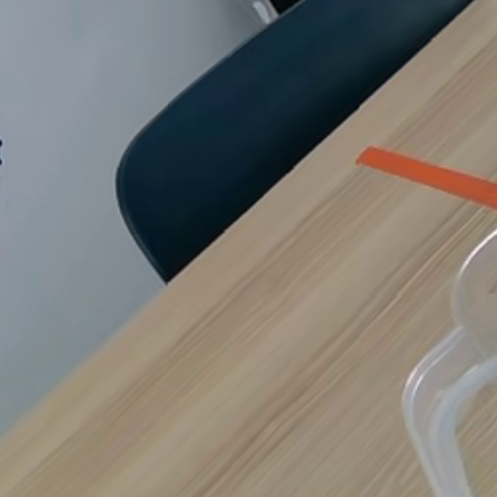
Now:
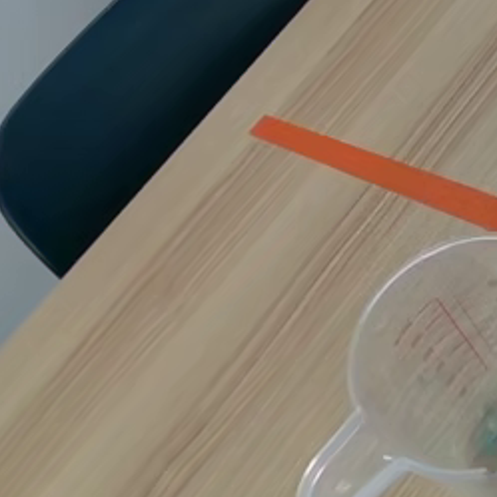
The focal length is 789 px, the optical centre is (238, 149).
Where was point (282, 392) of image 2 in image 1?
[379, 361]
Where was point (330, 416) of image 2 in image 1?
hidden
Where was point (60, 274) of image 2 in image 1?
[170, 276]
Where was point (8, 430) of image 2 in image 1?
[122, 394]
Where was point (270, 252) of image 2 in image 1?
[372, 253]
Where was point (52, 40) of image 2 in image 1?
[158, 101]
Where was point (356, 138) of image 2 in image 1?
[454, 164]
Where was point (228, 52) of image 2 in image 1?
[337, 98]
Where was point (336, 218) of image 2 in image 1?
[433, 227]
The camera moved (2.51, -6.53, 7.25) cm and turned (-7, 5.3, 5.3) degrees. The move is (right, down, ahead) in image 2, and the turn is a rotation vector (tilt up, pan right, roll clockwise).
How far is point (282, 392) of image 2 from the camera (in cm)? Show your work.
Match in image 1: (379, 361)
Lens distortion: small
With the camera's turn undone = (379, 361) rotated by (7, -5.3, -5.3) degrees = (316, 249)
Disparity in y = 249 − 392 = -143 px
Pixels from centre = 249 − 149 = 100 px
Depth = (focal length × move down − pixels from centre × move ahead) / disparity = (789 × (-6.53) − 100 × 7.25) / (-143) = (-5152.17 − 725) / (-143) = -5877.17 / (-143) = 41.1 cm
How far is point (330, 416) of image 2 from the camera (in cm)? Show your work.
Match in image 1: hidden, so can't triangulate
Depth ≈ 38.5 cm
